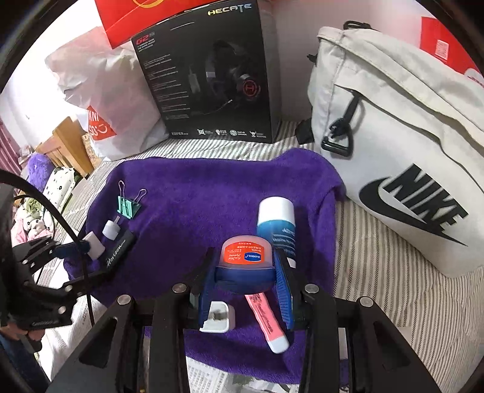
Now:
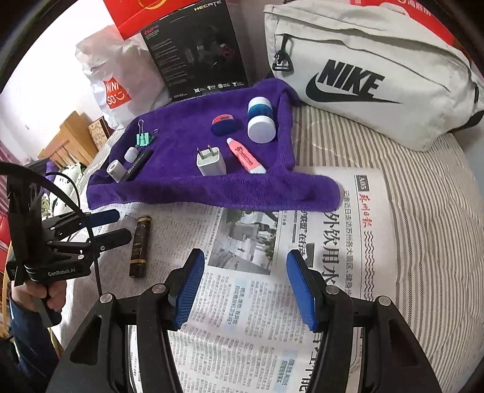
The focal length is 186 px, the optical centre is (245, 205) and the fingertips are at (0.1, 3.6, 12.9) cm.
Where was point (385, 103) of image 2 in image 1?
[452, 241]
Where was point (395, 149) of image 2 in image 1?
[434, 280]
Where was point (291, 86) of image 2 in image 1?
[342, 178]
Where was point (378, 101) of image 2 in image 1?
[445, 237]
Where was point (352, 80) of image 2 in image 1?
[430, 205]
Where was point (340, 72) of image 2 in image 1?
[421, 188]
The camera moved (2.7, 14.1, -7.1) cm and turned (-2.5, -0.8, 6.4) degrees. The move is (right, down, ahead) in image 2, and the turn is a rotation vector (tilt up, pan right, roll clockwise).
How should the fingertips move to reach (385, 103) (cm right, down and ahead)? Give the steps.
Same point in image 1: (452, 241)
Lens distortion: too large to triangulate
Depth: about 16.3 cm
Right of the camera: about 18.2 cm
Down from the camera: about -13.4 cm
From the fingertips = (right, down, depth) - fingertips = (18.2, -13.4, 16.3) - (0.1, 3.6, 12.9) = (18.1, -17.0, 3.4) cm
Is that point where the fingertips would close? no
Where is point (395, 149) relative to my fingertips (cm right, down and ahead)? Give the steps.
Same point in image 1: (434, 280)
Lens distortion: too large to triangulate
Depth: about 19.1 cm
Right of the camera: about 21.1 cm
Down from the camera: about -7.9 cm
From the fingertips = (right, down, depth) - fingertips = (21.1, -7.9, 19.1) - (0.1, 3.6, 12.9) = (21.0, -11.5, 6.2) cm
Is that point where the fingertips would close? no
